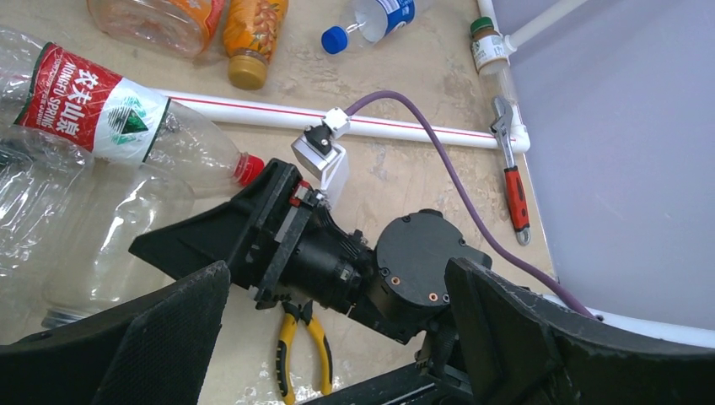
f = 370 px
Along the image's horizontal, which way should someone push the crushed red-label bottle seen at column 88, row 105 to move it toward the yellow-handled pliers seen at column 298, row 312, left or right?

Right.

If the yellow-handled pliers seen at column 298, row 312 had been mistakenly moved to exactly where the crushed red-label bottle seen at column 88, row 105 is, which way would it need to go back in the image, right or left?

Right.

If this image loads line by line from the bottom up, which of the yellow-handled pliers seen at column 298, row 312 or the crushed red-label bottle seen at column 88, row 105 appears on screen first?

The yellow-handled pliers.

